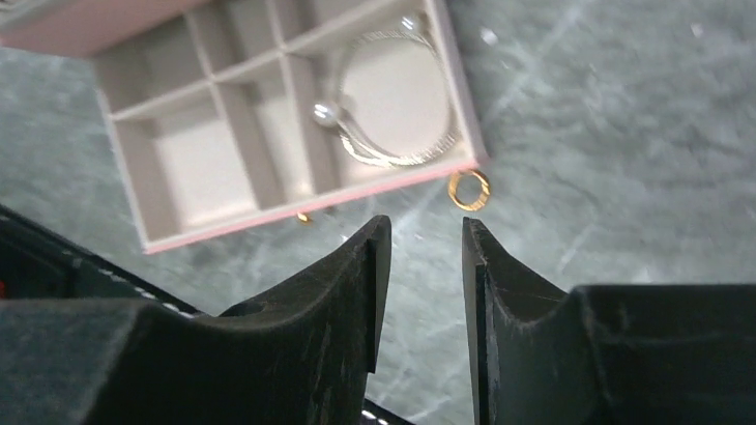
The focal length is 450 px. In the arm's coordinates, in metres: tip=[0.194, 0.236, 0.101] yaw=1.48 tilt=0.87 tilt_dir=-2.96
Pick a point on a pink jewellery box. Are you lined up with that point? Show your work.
Pink jewellery box: pixel (262, 35)
Going straight down, the gripper lands at: (488, 201)
Offset right in the picture ≈ -0.131 m
Offset up in the picture ≈ 0.094 m
Picture right, in the arm's axes = (cos(yaw), sin(yaw)) = (cos(1.48), sin(1.48)) = (0.091, 0.996)
Picture up, in the arm's axes = (-sin(yaw), cos(yaw)) = (-0.996, 0.091)
Move = offset right · picture right + offset up · picture up = -0.131 · (0.091, 0.996) + 0.094 · (-0.996, 0.091) = (-0.106, -0.122) m
Goal = tip + move = (0.194, 0.236) + (-0.106, -0.122) = (0.088, 0.114) m
Length of the move = √((-0.106)² + (-0.122)²) = 0.162 m
Lined up (within 0.02 m)? 0.162 ≥ 0.02, so no
